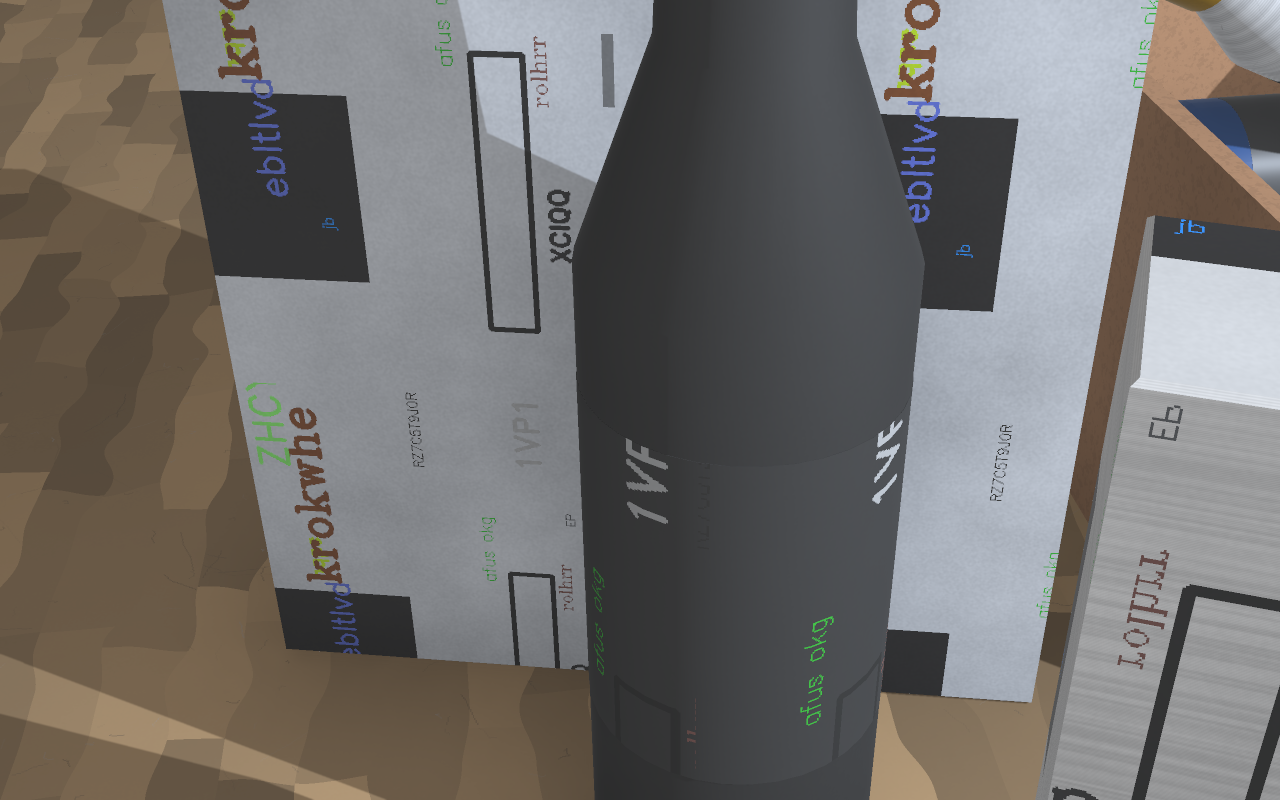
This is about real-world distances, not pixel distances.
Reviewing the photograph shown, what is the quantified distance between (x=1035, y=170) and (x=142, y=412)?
0.295 metres

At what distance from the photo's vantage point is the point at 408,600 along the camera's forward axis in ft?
1.204

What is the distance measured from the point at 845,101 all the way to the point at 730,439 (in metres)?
0.056

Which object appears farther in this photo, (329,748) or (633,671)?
(329,748)

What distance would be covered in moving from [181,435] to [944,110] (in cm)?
27.0

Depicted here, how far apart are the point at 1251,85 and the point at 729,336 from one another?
1.444ft

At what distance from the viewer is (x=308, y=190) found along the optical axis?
30.8 cm

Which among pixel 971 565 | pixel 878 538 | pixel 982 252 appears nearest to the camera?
pixel 878 538

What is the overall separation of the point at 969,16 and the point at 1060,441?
9.5 centimetres

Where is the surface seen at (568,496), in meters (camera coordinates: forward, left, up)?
(0.344, 0.016, -0.022)

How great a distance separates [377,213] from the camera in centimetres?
30.9

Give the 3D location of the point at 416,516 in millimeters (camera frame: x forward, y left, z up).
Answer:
(352, 51, -27)

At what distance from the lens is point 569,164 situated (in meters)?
0.298

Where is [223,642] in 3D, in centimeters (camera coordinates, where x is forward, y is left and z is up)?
(38.4, 10.5, -6.1)

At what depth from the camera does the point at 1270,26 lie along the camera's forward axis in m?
0.442

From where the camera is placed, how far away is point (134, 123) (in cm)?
65.3

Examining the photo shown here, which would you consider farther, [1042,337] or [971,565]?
[971,565]

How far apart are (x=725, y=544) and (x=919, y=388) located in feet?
0.255

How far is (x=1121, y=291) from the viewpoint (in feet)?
1.264

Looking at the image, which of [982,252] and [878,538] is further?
[982,252]

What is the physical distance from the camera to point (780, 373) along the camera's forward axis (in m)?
0.240

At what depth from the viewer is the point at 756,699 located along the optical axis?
27.9 cm

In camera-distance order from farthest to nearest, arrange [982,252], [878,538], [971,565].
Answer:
[971,565]
[982,252]
[878,538]
